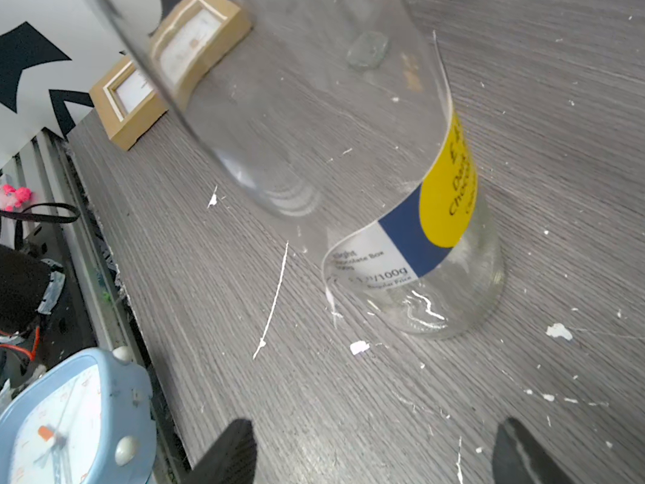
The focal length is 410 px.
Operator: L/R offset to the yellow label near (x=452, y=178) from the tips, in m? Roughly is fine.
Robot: 0.02 meters to the right.
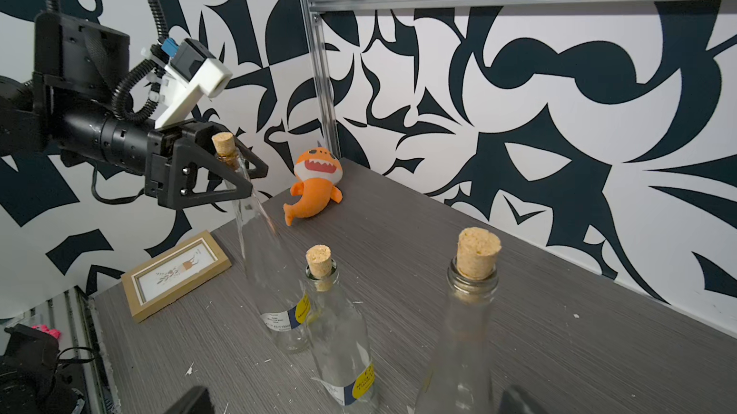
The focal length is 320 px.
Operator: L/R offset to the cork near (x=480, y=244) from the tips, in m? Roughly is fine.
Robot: 0.06 meters to the right.
